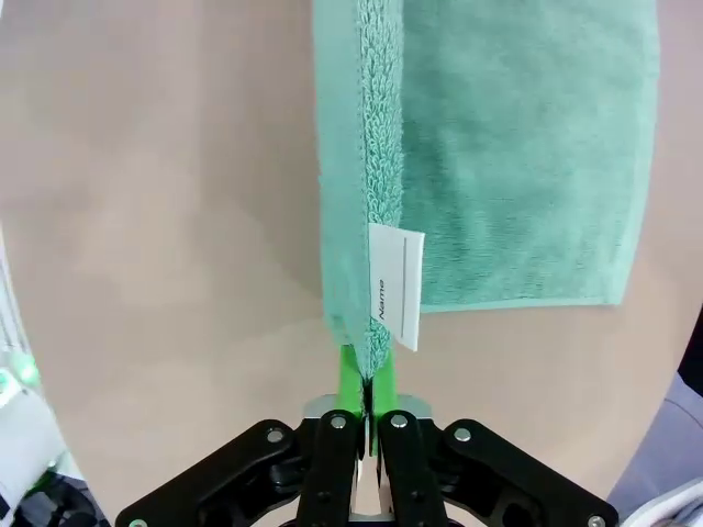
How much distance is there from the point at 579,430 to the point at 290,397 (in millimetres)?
266

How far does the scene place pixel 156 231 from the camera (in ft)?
0.723

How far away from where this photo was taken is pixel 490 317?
256mm

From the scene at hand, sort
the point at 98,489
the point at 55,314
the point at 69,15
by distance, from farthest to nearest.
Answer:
the point at 98,489
the point at 55,314
the point at 69,15

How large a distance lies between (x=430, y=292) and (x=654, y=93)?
0.221 m

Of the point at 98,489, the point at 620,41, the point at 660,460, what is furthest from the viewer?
the point at 660,460

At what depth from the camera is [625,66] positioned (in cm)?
19.8

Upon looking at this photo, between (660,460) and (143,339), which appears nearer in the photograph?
(143,339)

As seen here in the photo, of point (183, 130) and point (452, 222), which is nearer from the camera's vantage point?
point (183, 130)

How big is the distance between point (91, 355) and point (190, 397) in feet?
0.274

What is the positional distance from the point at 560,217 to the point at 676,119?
0.136 m

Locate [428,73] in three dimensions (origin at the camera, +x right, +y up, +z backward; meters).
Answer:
(0.042, 0.109, -0.197)

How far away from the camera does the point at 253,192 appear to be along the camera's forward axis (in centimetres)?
21.7

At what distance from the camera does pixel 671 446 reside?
1.734m

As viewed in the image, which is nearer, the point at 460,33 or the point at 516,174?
the point at 460,33

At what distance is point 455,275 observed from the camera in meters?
0.241

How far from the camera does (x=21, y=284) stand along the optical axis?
0.734 feet

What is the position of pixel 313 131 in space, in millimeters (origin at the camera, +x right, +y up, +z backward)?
(-22, 77, -207)

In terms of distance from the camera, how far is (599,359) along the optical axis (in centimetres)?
28.0

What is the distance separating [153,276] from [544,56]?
27.7 cm

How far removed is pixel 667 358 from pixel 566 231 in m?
0.205

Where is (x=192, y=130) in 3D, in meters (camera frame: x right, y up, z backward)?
(-0.090, 0.080, -0.201)

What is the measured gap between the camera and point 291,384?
0.264 metres
